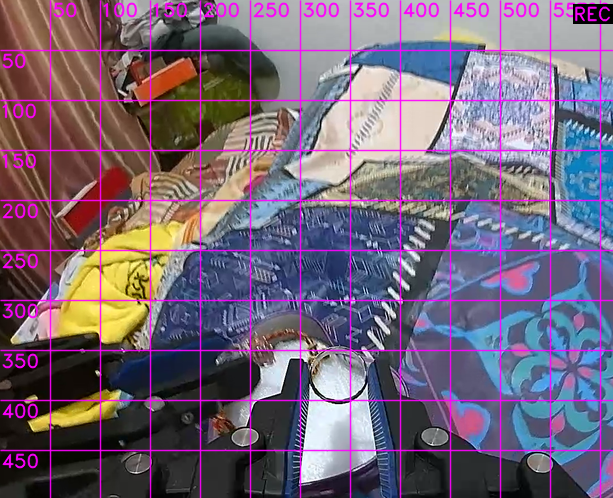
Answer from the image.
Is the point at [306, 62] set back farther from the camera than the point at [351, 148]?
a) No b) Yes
b
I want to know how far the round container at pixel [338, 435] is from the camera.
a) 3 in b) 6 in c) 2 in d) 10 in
b
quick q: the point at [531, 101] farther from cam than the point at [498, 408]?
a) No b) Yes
b
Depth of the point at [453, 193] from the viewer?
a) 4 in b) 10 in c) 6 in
b
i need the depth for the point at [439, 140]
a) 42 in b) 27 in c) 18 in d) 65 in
c
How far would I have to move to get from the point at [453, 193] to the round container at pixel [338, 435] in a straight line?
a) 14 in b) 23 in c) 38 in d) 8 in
d
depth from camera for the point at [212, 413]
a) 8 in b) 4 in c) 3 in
b
